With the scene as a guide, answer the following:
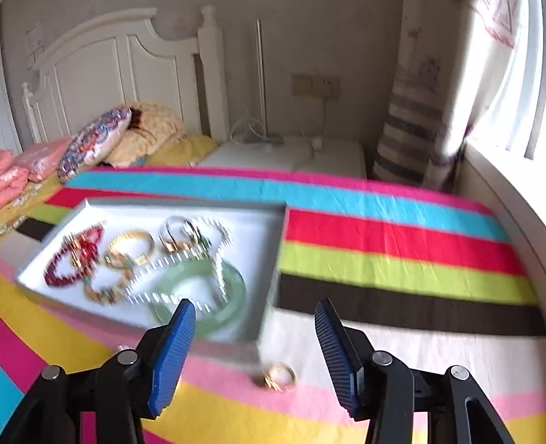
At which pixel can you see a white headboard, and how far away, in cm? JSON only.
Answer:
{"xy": [112, 66], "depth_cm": 96.9}

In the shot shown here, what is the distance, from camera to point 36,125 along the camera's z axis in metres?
1.284

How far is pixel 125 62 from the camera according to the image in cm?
95.1

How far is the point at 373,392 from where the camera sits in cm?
6.4

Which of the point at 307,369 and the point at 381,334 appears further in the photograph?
the point at 381,334

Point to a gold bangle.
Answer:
[130, 245]

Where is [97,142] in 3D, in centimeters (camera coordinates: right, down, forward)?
(-58.5, -28.1, 75.5)

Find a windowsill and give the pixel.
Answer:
(528,256)

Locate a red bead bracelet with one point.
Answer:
(70, 256)

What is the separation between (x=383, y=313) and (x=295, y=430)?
12.1 cm

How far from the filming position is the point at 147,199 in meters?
0.317

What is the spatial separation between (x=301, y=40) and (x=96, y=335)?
1.027 metres

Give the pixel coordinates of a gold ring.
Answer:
(279, 377)

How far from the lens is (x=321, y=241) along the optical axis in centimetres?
28.9

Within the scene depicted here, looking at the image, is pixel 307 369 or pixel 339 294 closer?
pixel 307 369

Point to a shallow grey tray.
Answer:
(273, 255)

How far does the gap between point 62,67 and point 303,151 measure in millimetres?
1424

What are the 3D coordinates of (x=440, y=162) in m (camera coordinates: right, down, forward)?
(0.322, -0.118, 0.445)

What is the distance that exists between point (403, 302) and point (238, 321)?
5.76 inches

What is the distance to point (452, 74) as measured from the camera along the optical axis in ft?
1.127

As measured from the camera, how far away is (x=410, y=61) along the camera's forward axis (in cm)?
54.5

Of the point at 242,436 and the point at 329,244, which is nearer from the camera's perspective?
the point at 242,436

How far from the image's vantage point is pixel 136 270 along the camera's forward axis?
0.253 meters
